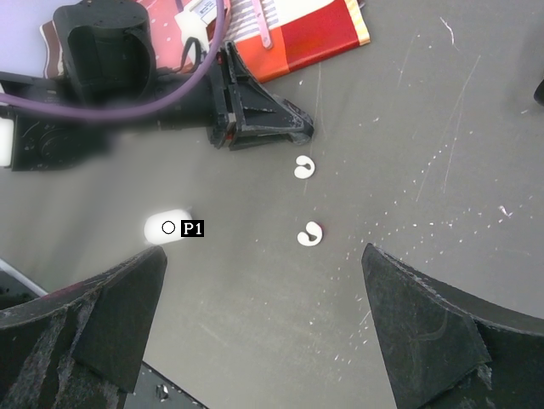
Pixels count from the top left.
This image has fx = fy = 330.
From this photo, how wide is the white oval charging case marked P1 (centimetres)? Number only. 4.2
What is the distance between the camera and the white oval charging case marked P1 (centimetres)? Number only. 42.0
